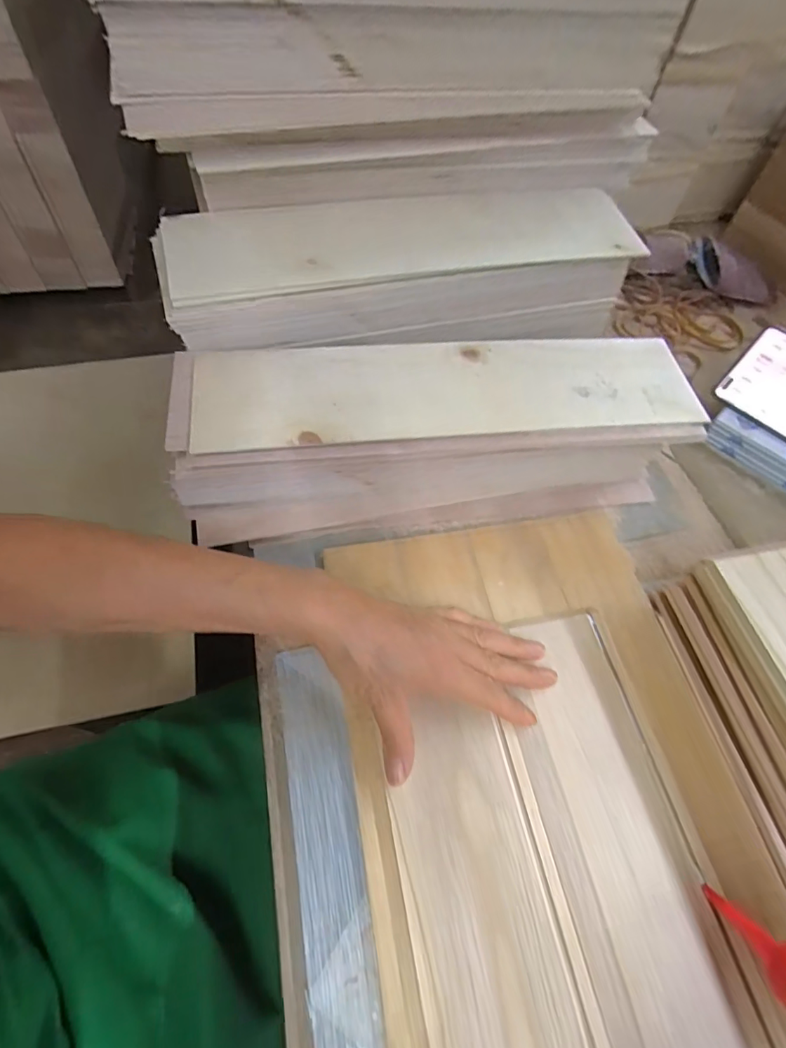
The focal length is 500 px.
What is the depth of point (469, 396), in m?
0.370
